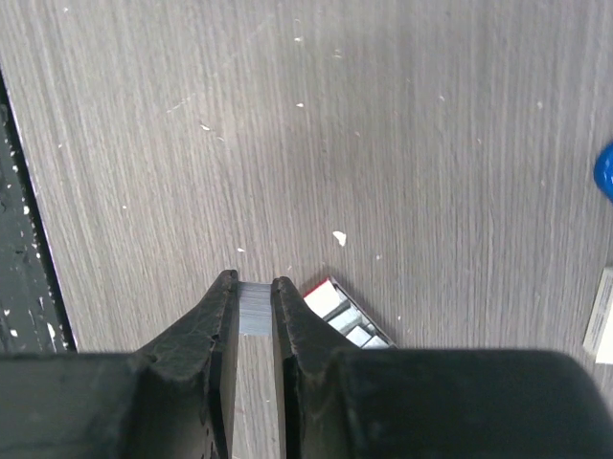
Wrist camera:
### Which is the more faraway one, the point at <204, 256> or the point at <228, 313>?
My answer is the point at <204, 256>.

### Could you estimate how far the point at <59, 311> is from the camera? (in m)
That's 0.272 m.

### For this image, determine the depth of the point at <468, 214>. (in m)
That's 0.257 m.

### Tell me the distance from the camera to the point at <463, 126>. (in m)
Roughly 0.242 m from the viewpoint.

